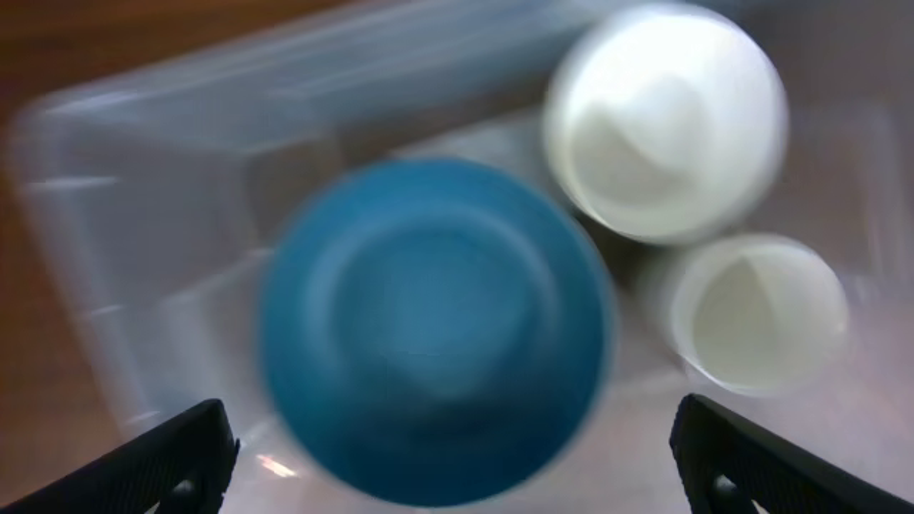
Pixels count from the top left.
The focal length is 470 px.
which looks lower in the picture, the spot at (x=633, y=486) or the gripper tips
The spot at (x=633, y=486)

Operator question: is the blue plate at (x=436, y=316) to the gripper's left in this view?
Yes

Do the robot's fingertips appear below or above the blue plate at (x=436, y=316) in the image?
Below

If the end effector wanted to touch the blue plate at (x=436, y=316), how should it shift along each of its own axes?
1.5 cm to the left, 9.8 cm down and 18.9 cm forward

